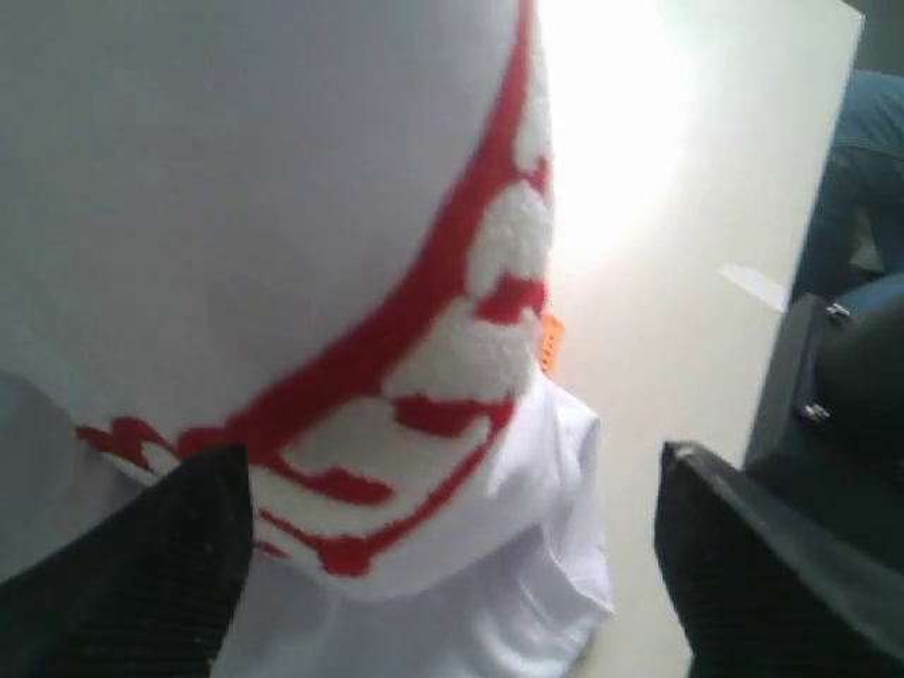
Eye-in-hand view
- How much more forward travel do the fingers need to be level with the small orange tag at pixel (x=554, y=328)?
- 22.4 cm
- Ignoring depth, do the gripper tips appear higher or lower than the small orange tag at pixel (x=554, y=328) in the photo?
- lower
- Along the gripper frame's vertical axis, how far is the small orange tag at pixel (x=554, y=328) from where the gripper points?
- down 6.1 cm
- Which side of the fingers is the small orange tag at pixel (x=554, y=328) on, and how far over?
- right 5.1 cm
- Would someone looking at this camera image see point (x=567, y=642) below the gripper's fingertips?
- yes
